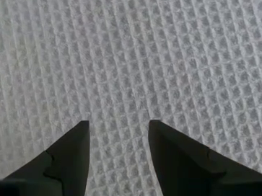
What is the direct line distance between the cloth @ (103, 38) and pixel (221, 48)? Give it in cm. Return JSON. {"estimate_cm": 7.2}
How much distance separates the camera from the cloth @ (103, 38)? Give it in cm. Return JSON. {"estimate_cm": 14.7}
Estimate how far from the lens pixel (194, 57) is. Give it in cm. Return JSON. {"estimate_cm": 14.7}
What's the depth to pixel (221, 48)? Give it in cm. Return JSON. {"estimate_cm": 15.0}
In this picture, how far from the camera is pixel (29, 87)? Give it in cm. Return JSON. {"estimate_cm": 14.3}
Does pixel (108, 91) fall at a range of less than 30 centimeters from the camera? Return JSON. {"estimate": true}
